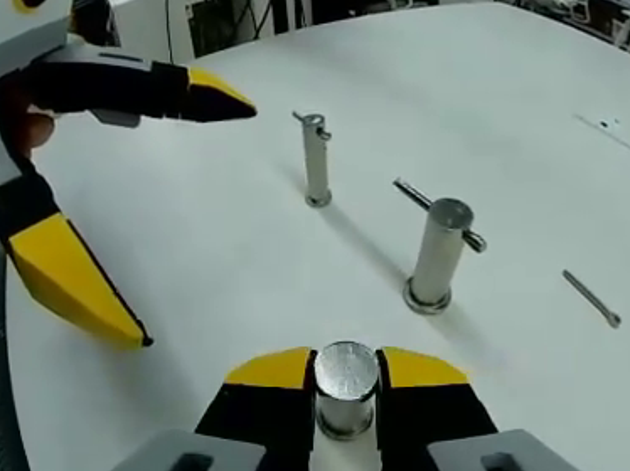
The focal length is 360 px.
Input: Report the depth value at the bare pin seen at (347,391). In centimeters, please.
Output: 9.8 centimeters.
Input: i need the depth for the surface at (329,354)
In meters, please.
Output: 0.107 meters.
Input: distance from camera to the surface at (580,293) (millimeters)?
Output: 173 millimeters.
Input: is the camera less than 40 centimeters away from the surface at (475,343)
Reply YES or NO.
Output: YES.
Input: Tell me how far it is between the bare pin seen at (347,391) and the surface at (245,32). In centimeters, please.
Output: 240.2 centimeters.
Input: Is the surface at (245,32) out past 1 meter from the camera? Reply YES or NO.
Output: YES.
